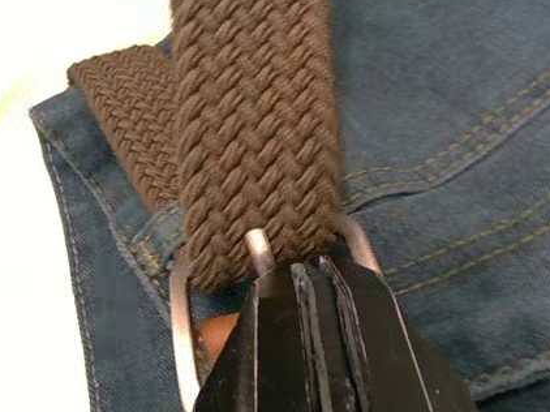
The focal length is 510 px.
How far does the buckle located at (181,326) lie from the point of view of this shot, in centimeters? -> Estimated at 10 cm.
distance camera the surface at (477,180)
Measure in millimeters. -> I'd estimate 133 mm.
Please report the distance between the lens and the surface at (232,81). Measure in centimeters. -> Its depth is about 10 cm.
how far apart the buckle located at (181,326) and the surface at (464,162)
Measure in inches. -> I'd say 4 in.
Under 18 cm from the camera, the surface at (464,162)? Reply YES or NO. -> YES
